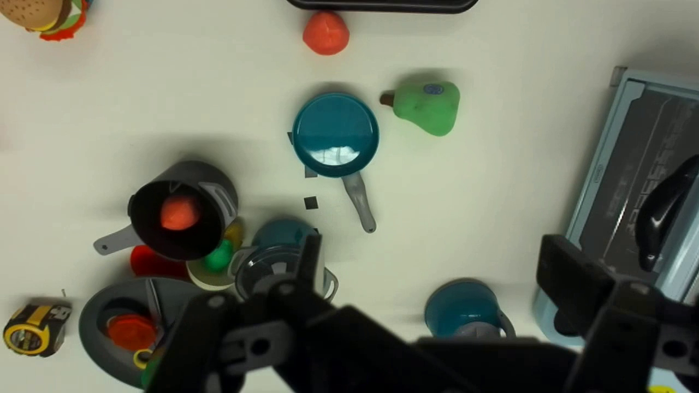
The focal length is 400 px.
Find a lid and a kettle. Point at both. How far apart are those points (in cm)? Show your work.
Lid: pixel (264, 265), depth ≈ 51.4 cm
Kettle: pixel (459, 305), depth ≈ 62.5 cm
Offset across the image ≈ 29.2 cm
Depth offset = 62.5 - 51.4 = 11.1 cm
Total distance = √(offset across the image² + depth offset²) = √(29.2² + 11.1²) = 31.2 cm
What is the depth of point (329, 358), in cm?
9.2
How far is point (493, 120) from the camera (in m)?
0.551
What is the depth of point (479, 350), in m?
0.093
